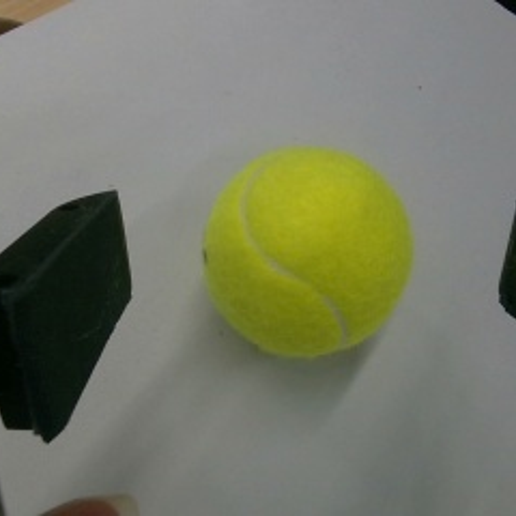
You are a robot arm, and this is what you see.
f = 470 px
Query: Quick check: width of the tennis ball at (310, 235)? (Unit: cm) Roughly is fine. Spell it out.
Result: six centimetres
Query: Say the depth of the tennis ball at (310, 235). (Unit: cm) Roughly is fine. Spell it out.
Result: twelve centimetres
